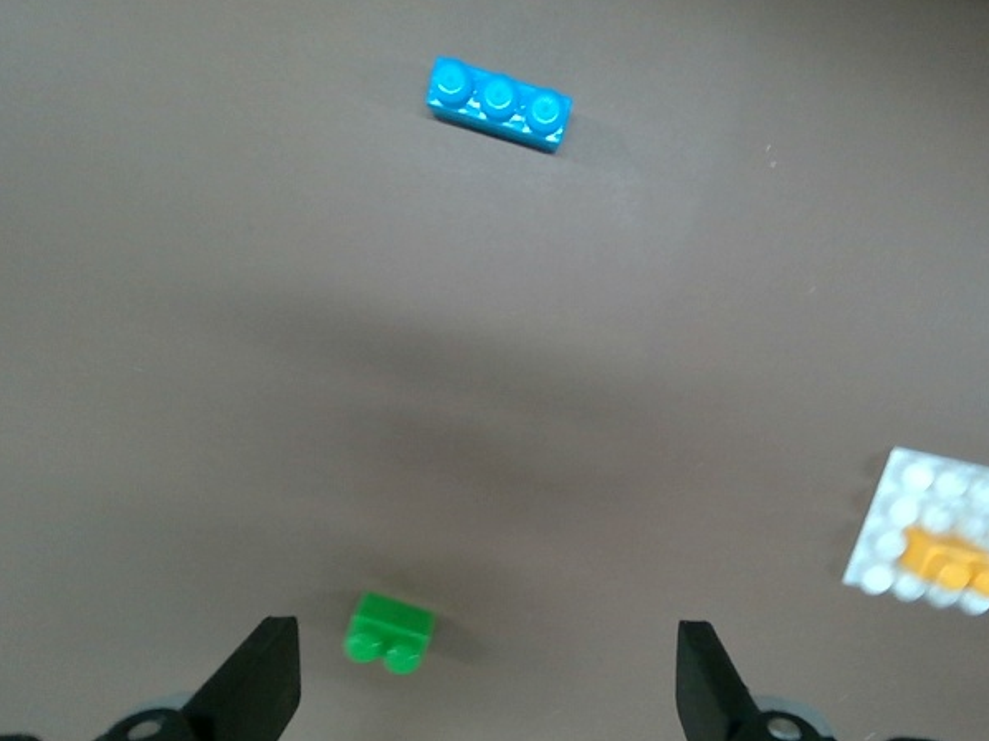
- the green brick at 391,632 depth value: 52 cm
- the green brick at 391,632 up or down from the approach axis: Down
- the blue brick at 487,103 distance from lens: 42 cm
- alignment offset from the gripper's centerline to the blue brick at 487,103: 2 cm left; 23 cm up
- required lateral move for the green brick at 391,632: Left
